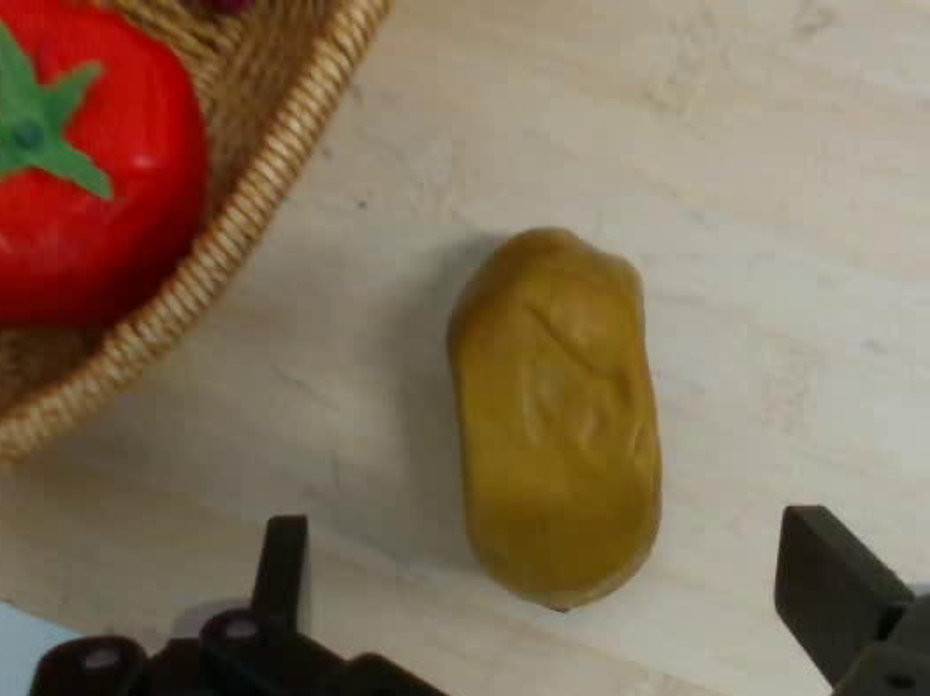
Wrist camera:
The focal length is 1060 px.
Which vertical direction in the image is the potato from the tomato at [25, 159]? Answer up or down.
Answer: down
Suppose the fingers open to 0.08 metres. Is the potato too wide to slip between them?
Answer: no
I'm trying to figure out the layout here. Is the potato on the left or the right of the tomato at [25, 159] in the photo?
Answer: right
